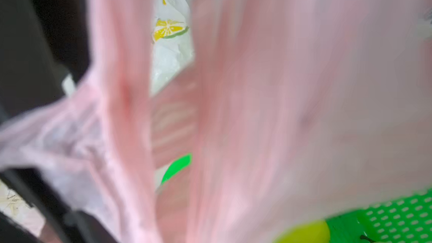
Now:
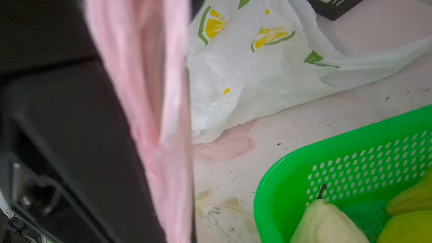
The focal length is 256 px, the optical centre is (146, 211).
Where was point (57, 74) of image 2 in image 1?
moved
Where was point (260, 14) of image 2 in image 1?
[157, 3]
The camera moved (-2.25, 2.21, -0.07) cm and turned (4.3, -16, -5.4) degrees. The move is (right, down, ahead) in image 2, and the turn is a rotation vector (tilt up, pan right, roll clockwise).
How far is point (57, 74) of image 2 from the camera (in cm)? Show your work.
In image 1: it moved, so can't triangulate
Depth by eye ≈ 4.9 cm
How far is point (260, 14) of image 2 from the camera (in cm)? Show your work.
In image 1: (157, 3)
Lens distortion: small, but non-square pixels can throw off triangulation
Depth by eye ≈ 41.4 cm
